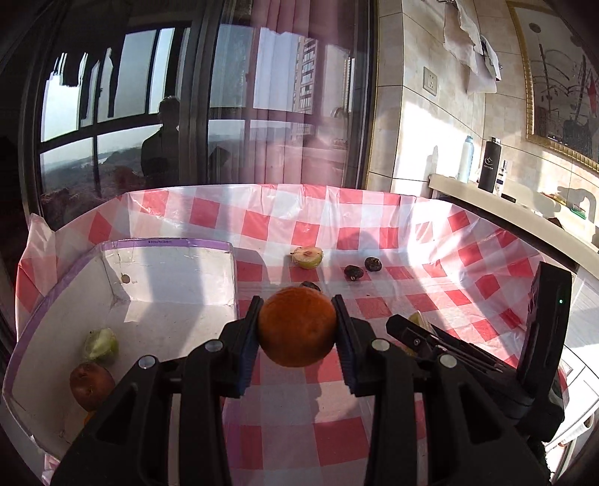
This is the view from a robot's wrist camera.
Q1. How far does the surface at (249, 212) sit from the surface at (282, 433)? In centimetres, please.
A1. 39.5 centimetres.

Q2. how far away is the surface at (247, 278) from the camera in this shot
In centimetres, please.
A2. 44.4 centimetres.

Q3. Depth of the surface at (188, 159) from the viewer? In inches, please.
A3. 17.8 inches.

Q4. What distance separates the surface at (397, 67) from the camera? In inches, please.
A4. 19.7 inches.

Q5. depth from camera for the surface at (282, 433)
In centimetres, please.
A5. 18.8 centimetres.

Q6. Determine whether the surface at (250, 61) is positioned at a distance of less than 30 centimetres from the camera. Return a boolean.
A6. False

